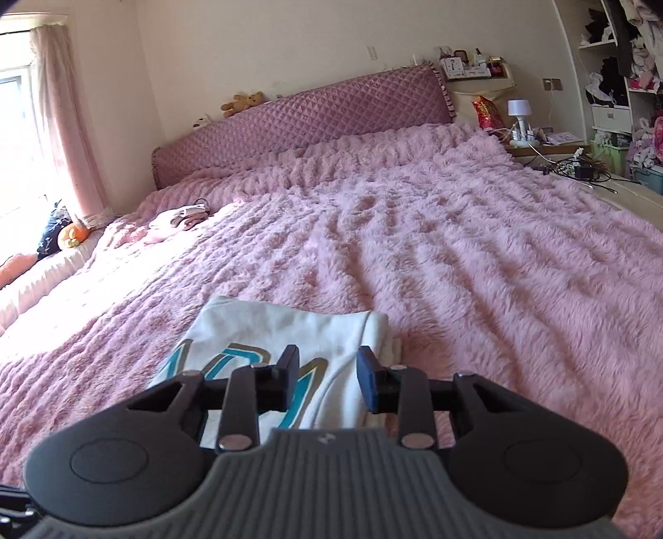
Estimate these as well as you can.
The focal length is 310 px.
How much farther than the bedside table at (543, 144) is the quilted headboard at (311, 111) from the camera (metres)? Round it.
0.7 metres.
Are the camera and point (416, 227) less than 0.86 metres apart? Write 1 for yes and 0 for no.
1
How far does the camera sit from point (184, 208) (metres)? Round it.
1.3 metres.
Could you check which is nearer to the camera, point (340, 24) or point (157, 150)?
Point (340, 24).
